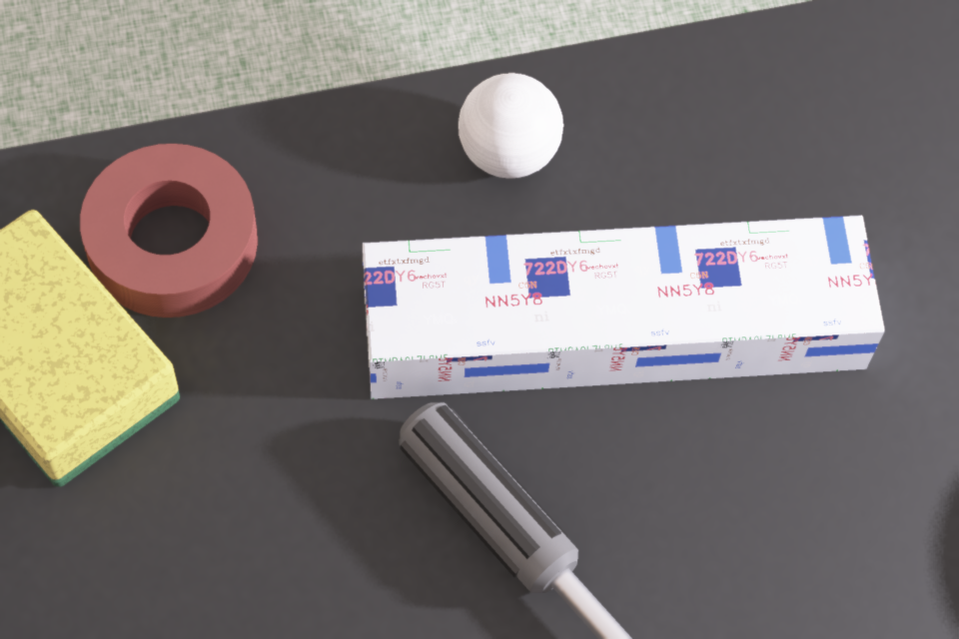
From the viewpoint of this photo, the screwdriver seen at (x=499, y=510) is 27.0 inches away.
From the viewpoint of this photo, the box seen at (x=619, y=307) is 28.1 inches away.
From the viewpoint of this photo, the spot at (x=9, y=217) is 29.9 inches away.
